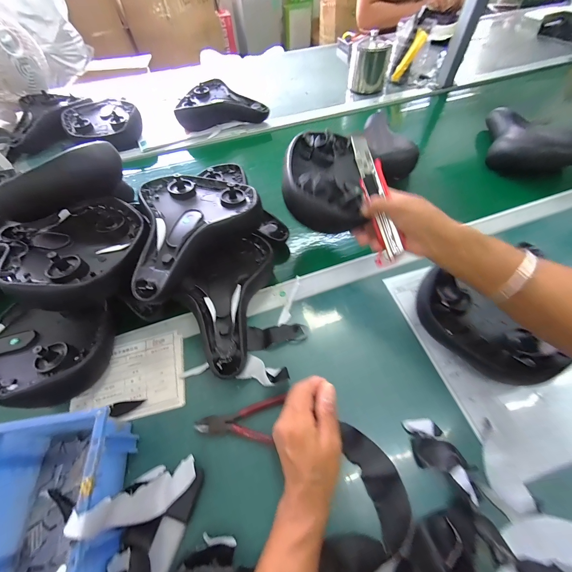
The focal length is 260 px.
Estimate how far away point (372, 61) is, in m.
0.77
